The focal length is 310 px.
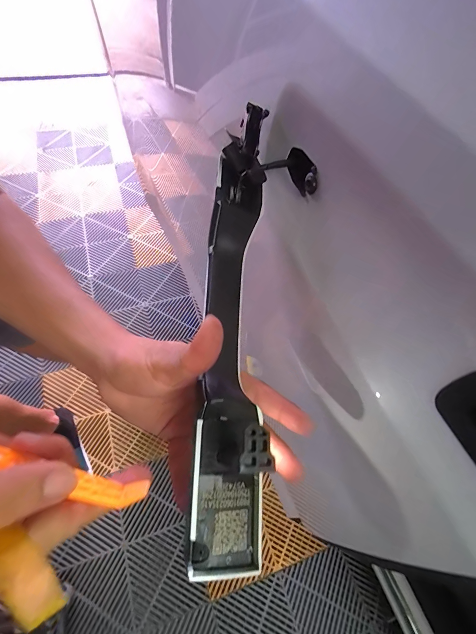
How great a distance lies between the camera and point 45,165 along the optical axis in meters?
1.687

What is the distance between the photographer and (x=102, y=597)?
2.644 ft

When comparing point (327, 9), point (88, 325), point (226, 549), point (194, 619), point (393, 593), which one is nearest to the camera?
point (226, 549)

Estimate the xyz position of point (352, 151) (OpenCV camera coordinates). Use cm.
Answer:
(6.7, -9.7, 18.0)

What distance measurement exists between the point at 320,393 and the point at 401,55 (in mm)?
234

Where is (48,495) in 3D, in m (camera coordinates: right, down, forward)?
(-0.090, 0.085, 0.145)

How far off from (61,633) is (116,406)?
0.844 metres

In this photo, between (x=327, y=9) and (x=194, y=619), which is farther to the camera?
(x=194, y=619)

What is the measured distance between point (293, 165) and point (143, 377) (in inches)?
7.62

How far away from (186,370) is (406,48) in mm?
213

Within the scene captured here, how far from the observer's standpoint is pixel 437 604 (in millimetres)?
607

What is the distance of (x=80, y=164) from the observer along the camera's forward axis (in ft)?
5.597

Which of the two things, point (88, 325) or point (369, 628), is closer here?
point (88, 325)

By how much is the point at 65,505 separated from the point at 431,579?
2.600ft

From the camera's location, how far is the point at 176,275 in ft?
4.270

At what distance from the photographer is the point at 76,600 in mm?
789

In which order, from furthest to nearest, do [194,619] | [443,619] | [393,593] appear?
[194,619] → [393,593] → [443,619]

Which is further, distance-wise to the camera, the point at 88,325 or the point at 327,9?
the point at 88,325

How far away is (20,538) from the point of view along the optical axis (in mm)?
132

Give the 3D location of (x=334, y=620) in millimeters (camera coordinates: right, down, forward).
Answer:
(261, 819, 820)

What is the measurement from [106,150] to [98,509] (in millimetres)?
2067

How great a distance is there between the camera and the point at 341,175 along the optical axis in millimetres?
193

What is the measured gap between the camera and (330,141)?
0.636 ft
